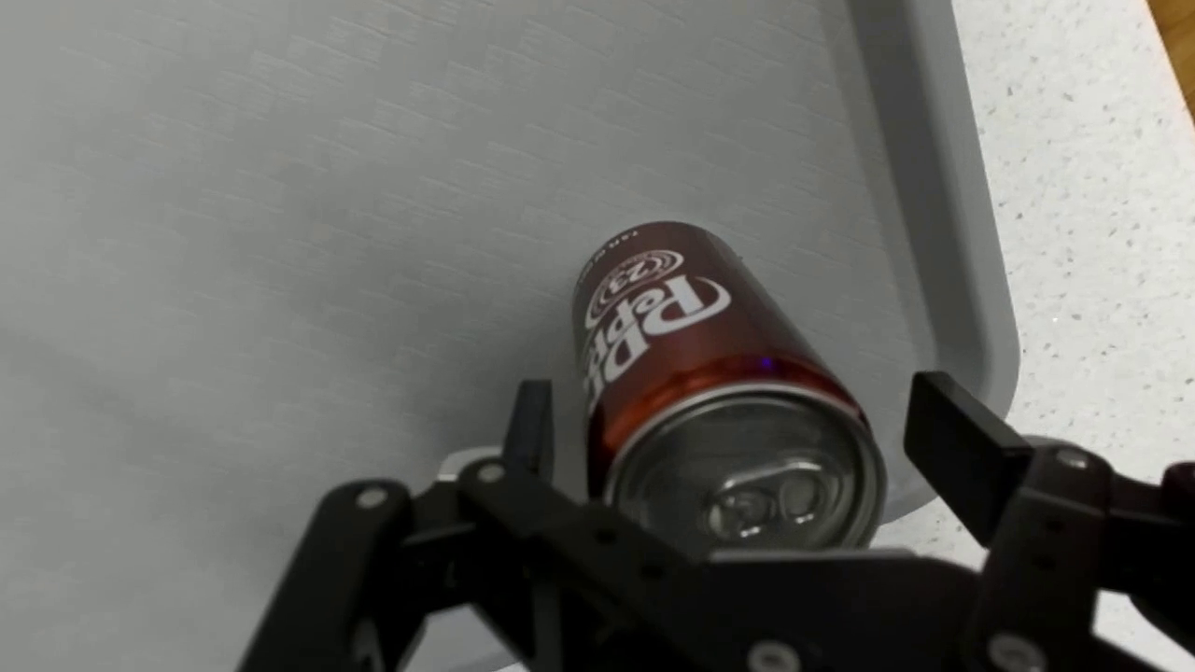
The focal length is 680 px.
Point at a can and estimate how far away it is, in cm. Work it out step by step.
Location: (732, 454)
Edge pixels: (587, 400), (834, 377)
Size in the image = √((834 - 587)² + (400 - 377)²) = 248 px
Physical size ≈ 5.1 cm
Distance from the camera = focal length × physical size / size in the image = 680 × 5.1 / 248 = 14.0 cm
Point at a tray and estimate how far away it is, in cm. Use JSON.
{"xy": [321, 180], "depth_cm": 19.8}
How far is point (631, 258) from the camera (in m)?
0.186
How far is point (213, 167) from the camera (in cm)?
19.5
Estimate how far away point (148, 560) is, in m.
0.248
